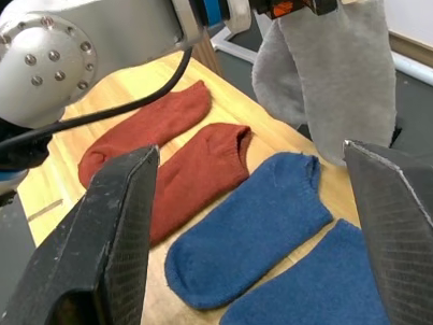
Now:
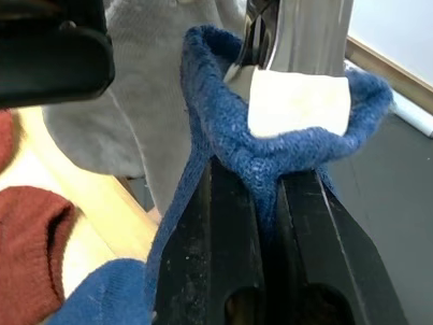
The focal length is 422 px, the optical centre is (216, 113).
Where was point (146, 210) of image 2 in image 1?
[295, 130]
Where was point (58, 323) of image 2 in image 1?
[248, 183]
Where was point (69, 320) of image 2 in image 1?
[255, 181]
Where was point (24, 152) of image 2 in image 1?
[215, 108]
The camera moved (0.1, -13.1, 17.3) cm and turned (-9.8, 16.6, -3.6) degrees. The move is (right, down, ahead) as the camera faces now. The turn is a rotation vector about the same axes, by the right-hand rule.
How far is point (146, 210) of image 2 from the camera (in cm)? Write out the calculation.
Same point in image 1: (295, 130)
Lens distortion: small
Corrected for the turn = (295, 130) rotated by (9.8, -16.6, 3.6) degrees = (173, 58)
Disparity in y = 58 - 210 = -152 px
Pixels from centre = 58 - 113 = -55 px
Depth = (focal length · move down - pixels from centre · move ahead) / disparity = (422 · (-13.1) - (-55) · 17.3) / (-152) = (-5528.2 - (-951.5)) / (-152) = -4576.7 / (-152) = 30.1 cm
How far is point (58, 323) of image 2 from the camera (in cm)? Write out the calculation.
Same point in image 1: (248, 183)
Lens distortion: small
Corrected for the turn = (248, 183) rotated by (9.8, -16.6, 3.6) degrees = (122, 108)
Disparity in y = 108 - 323 = -215 px
Pixels from centre = 108 - 113 = -5 px
Depth = (focal length · move down - pixels from centre · move ahead) / disparity = (422 · (-13.1) - (-5) · 17.3) / (-215) = (-5528.2 - (-86.5)) / (-215) = -5441.7 / (-215) = 25.3 cm
